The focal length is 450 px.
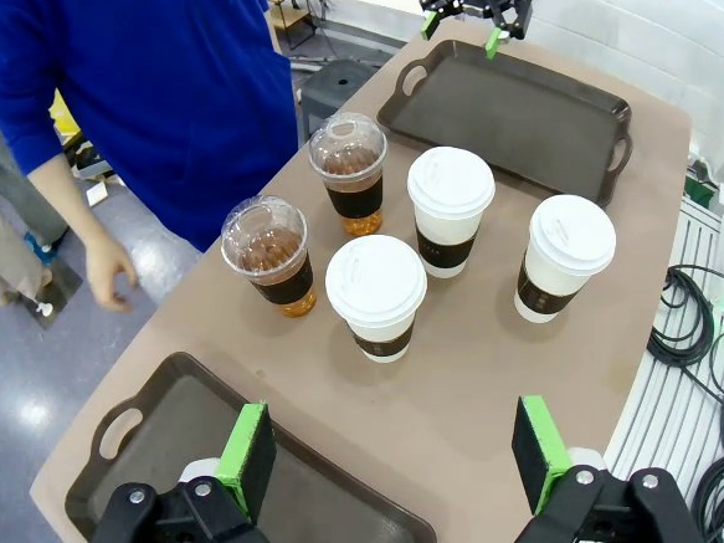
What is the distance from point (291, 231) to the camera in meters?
0.46

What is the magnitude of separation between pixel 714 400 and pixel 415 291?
605 millimetres

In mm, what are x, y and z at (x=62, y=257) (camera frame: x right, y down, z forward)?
(-1411, -64, 1796)

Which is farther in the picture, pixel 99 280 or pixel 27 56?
pixel 99 280

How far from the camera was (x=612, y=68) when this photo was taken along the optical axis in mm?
1457

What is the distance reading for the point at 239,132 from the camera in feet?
2.29

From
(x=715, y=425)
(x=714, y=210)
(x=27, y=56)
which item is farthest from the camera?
(x=714, y=210)

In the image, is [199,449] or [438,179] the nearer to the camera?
[438,179]

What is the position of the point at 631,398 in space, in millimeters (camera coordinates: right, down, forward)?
(420, 198, 596)

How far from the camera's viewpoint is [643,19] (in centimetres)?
119.7

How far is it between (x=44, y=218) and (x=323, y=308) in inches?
69.36

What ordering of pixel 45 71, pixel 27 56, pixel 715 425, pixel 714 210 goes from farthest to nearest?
1. pixel 714 210
2. pixel 715 425
3. pixel 45 71
4. pixel 27 56

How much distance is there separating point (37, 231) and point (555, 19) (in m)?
2.39

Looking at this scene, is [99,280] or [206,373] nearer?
[206,373]

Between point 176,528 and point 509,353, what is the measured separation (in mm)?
485

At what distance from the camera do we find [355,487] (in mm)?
447

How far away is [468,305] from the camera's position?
554mm

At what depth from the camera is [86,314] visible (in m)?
1.64

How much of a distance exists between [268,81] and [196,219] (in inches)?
11.21

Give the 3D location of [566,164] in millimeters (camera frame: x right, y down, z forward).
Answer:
(322, -168, 645)

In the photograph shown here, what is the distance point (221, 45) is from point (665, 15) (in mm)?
1477

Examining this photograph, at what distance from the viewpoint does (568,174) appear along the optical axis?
2.081 feet

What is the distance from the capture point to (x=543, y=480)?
101mm
